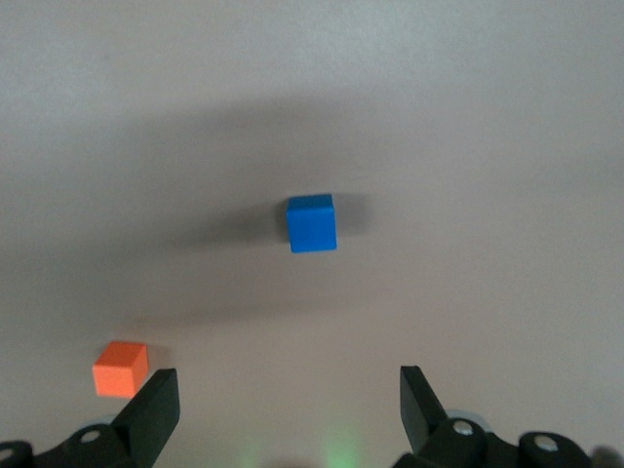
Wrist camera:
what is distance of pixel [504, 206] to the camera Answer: approx. 434 mm
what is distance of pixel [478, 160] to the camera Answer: approx. 413 mm
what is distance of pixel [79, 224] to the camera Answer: approx. 447 mm
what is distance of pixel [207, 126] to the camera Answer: approx. 401 mm
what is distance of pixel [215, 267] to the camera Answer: approx. 469 mm
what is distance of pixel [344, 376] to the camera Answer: approx. 538 mm
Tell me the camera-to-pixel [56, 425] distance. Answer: approx. 582 mm
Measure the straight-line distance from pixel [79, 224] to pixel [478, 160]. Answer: approx. 468 mm
